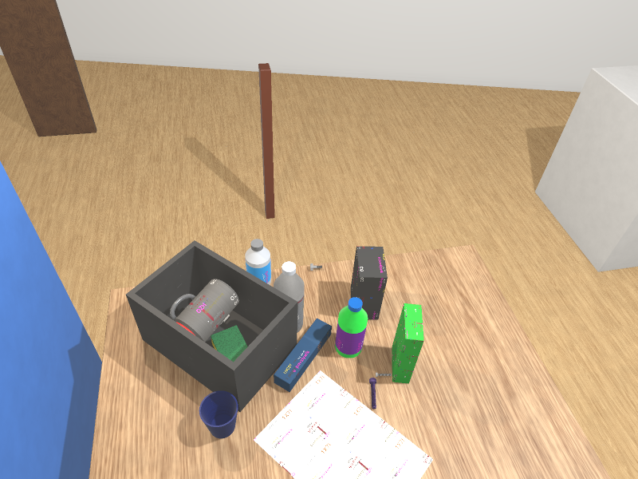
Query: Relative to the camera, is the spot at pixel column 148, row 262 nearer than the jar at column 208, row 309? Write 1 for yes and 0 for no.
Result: 0
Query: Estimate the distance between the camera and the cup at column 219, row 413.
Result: 102.2 cm
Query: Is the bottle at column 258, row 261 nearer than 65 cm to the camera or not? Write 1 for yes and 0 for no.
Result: 0
